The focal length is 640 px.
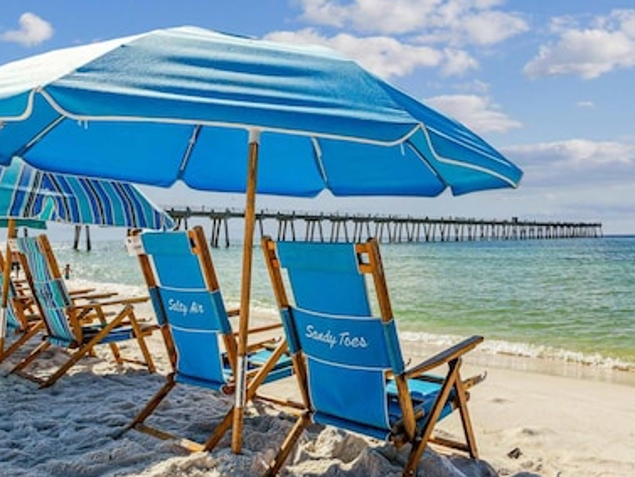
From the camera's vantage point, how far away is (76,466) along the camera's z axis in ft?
10.1

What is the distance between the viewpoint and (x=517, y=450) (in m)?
3.45

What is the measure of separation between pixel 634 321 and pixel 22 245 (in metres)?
9.79

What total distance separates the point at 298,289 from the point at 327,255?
11.4 inches

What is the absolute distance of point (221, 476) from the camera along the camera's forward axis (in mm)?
2905

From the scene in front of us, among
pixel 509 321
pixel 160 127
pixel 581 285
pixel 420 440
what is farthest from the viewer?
pixel 581 285

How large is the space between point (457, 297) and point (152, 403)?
12.3m

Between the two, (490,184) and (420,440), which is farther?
(490,184)

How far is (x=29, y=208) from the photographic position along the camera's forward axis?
6203 mm

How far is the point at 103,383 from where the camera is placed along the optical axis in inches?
192

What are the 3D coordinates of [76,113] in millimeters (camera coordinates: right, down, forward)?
(-751, -395, 2143)

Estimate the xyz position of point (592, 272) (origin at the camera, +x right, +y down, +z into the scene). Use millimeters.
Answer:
(11375, 1400, 25267)

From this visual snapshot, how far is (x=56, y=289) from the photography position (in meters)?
4.76

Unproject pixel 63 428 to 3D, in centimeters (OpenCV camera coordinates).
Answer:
(-137, 104, 370)

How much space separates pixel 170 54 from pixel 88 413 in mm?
2434

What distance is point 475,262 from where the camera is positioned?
1335 inches

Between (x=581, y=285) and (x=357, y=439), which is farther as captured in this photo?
(x=581, y=285)

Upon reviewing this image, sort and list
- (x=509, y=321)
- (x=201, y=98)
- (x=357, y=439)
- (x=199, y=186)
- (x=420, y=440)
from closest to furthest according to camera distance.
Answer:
(x=201, y=98), (x=420, y=440), (x=357, y=439), (x=199, y=186), (x=509, y=321)

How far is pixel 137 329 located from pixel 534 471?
2.82 meters

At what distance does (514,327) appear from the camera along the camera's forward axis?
1037cm

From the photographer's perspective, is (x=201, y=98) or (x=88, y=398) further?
(x=88, y=398)

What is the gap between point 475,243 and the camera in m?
77.1

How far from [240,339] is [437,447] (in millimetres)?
1237
